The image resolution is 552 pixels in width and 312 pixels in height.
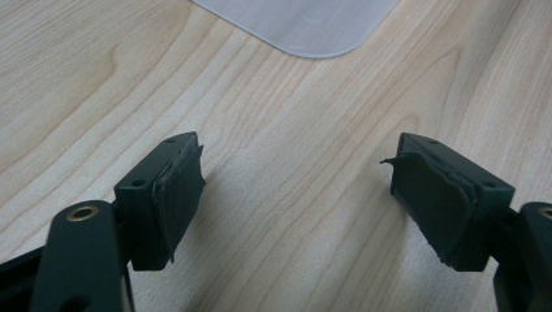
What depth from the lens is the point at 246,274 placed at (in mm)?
92

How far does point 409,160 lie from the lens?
85 mm

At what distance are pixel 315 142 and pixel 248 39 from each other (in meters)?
0.06

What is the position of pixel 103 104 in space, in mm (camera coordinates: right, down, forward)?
(-74, -22, 121)

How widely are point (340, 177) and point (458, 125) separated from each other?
56 mm

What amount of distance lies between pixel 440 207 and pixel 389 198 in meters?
0.03

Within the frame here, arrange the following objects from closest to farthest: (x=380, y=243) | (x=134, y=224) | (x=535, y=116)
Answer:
1. (x=134, y=224)
2. (x=380, y=243)
3. (x=535, y=116)

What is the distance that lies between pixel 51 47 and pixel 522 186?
213mm

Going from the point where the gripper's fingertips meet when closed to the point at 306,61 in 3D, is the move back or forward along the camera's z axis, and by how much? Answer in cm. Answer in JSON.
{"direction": "forward", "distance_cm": 1.9}

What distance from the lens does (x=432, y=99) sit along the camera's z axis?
12.2 cm

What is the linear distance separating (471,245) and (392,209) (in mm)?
36

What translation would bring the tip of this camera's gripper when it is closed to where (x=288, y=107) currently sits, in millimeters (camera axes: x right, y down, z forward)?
(-5, -23, 8)

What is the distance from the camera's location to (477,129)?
115 millimetres

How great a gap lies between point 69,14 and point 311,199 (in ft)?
0.51

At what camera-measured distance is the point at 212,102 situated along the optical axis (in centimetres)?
12.1

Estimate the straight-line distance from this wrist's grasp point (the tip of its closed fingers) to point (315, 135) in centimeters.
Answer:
1.2

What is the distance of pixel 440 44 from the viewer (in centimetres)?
13.6

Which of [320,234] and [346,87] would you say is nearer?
[320,234]

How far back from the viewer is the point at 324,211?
3.98 inches

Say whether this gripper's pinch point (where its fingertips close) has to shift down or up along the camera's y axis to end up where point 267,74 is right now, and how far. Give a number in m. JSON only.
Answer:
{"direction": "up", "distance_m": 0.039}

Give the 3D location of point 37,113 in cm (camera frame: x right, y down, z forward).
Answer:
(-10.1, -1.8, 11.9)

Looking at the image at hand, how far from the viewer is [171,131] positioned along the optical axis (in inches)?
4.53

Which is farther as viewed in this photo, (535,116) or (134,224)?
(535,116)

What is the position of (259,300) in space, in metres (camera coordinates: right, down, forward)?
(-0.005, 0.046, 0.089)

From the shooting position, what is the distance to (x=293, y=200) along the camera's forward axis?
0.10 meters

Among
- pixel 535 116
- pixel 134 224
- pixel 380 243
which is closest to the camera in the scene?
pixel 134 224

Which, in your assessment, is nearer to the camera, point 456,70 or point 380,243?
point 380,243
